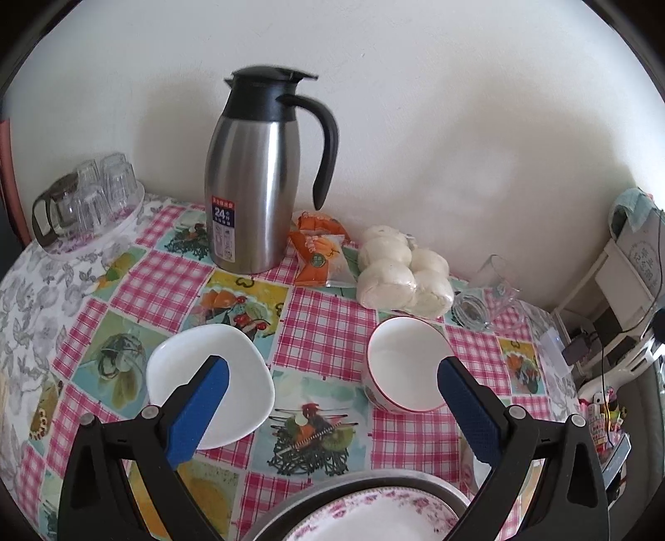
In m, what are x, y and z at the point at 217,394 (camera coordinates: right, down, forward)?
(-0.049, 0.046, 0.094)

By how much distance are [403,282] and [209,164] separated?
11.52 inches

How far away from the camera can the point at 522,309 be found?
0.47 metres

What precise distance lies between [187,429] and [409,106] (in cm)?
45.4

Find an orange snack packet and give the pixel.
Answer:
[322,254]

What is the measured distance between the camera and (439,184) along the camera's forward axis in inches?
16.02

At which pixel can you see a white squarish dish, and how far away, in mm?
[245, 383], 226 mm

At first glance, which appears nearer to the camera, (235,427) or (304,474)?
(235,427)

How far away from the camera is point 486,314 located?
0.37 m

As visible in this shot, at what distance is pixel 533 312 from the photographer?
0.49 m

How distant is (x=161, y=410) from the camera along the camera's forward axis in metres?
0.07

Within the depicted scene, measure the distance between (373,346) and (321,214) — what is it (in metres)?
0.26

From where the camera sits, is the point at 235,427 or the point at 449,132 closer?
the point at 235,427

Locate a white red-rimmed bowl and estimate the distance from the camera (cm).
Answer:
(405,366), 29.7 cm

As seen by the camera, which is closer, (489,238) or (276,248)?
(276,248)

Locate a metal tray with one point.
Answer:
(353, 483)

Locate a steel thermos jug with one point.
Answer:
[254,179]

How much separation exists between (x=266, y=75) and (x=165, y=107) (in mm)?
316

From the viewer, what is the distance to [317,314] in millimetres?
343

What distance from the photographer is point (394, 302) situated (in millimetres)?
356

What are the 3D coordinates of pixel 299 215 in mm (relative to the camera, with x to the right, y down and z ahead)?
(-57, -125, 436)

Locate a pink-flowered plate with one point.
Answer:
(373, 516)

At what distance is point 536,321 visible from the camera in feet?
1.53
